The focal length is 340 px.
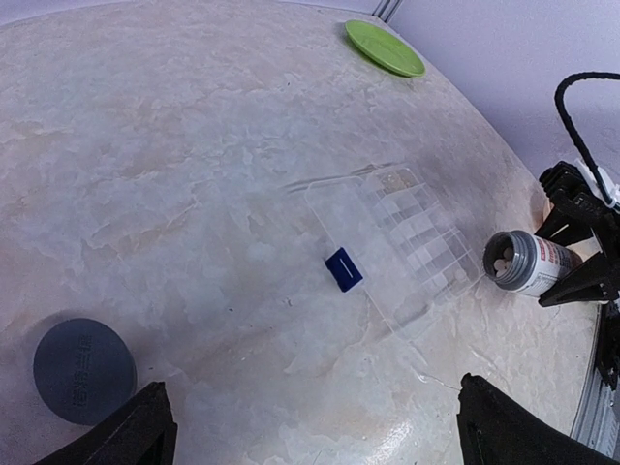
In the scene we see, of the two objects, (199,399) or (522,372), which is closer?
(199,399)

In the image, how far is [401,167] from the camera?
339mm

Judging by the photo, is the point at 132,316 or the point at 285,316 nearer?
the point at 132,316

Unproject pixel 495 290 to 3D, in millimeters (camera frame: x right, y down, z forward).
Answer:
(184, 57, 305)

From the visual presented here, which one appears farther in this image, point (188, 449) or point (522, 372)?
point (522, 372)

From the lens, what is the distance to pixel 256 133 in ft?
0.91

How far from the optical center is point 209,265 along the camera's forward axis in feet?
0.65

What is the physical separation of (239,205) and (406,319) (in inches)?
5.69

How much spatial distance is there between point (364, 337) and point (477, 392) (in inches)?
5.44

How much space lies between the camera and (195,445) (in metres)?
0.14

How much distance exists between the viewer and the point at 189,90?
10.64 inches

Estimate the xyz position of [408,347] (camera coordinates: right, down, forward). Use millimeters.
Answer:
(69, 81, 228)

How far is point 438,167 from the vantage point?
375 mm

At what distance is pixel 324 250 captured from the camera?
241 millimetres

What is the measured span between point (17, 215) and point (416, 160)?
0.37m

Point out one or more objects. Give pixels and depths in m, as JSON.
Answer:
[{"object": "grey cap", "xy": [85, 370], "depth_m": 0.123}]

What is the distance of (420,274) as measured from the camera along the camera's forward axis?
270 mm

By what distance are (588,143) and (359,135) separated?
1.677 feet
